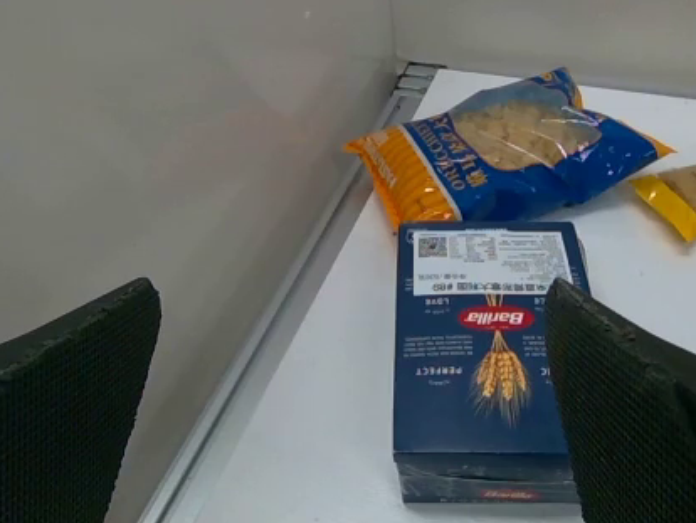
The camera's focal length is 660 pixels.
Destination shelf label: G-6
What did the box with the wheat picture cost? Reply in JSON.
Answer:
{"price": null, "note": "can't tell from the photo"}
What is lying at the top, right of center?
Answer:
A blue and orange bag of pasta
Along the viewing direction, how far away is the spot at (x=570, y=248)? Tell me briefly.
Answer:
The spot at (x=570, y=248) sits 0.492m from the camera.
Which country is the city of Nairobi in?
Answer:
Nairobi is in Kenya.
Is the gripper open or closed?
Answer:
Open
How far is the blue box at (x=488, y=350) located from the spot at (x=695, y=427)? Use a full sentence.
Answer:
The distance from the blue box at (x=488, y=350) to the spot at (x=695, y=427) is 0.369m.
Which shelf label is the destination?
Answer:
G-6
What is the depth value of the spot at (x=231, y=256)? Use a full sentence.
Answer:
In this image, the depth of the spot at (x=231, y=256) is roughly 0.575m.
Who's farther from the camera here, the blue box at (x=488, y=350) or the metal rail at (x=256, y=375)? Use a full sentence.
Answer:
Of the two, the blue box at (x=488, y=350) and the metal rail at (x=256, y=375), the farther is the metal rail.
